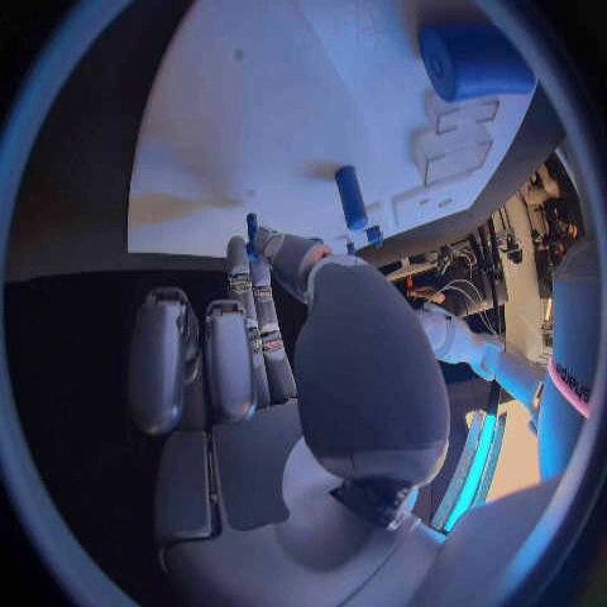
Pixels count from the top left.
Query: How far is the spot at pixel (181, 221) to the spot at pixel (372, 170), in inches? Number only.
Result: 7.0
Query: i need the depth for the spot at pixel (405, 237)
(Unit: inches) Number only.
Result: 14.1
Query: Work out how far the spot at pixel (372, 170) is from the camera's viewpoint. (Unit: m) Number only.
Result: 0.127
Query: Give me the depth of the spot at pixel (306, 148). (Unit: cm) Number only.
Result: 9.7
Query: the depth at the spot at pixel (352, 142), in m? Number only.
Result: 0.097
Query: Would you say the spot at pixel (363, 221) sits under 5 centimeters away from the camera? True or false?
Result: False.
